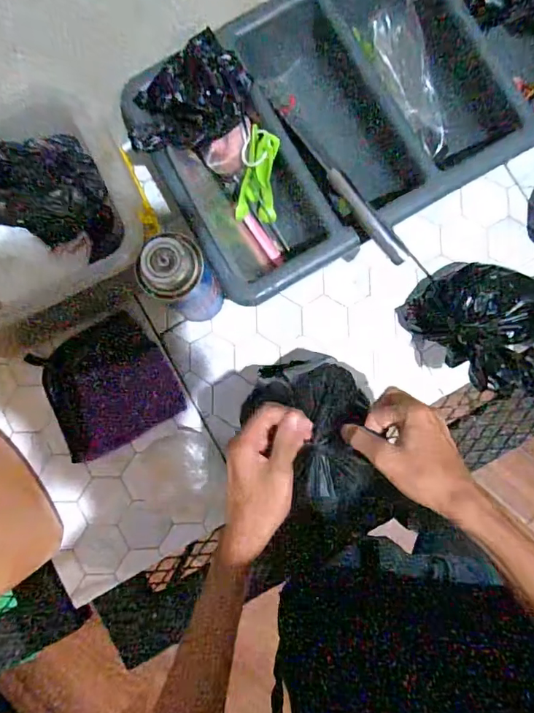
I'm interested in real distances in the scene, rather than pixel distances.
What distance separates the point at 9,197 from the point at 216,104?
0.23 meters

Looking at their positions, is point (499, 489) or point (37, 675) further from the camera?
point (499, 489)

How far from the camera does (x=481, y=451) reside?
0.60 meters

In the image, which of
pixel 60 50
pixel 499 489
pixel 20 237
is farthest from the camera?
pixel 499 489

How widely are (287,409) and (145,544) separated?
306 mm

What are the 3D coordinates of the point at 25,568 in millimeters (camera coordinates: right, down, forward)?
(-267, 235, 524)

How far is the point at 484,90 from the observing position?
54.1 cm

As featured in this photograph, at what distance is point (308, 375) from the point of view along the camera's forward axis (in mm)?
510

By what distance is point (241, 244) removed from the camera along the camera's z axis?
58.9 centimetres

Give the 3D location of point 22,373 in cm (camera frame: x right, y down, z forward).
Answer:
(-31.2, 2.2, 60.2)

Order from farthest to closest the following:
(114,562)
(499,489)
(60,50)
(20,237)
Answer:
(499,489) → (114,562) → (60,50) → (20,237)

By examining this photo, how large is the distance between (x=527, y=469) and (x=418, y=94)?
1.12m

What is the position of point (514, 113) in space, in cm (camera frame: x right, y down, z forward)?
(27.4, -26.8, 52.2)

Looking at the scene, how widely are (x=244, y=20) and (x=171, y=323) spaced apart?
36.5cm

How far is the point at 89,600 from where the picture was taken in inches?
23.16

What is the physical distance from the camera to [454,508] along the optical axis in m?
0.37

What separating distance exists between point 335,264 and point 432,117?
211mm

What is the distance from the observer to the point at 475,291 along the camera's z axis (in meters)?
0.54

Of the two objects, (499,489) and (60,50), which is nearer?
(60,50)

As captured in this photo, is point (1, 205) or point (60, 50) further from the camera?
point (60, 50)

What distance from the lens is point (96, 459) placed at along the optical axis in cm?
59.8

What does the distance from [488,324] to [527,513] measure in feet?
3.33

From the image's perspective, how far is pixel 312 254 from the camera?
1.750 ft
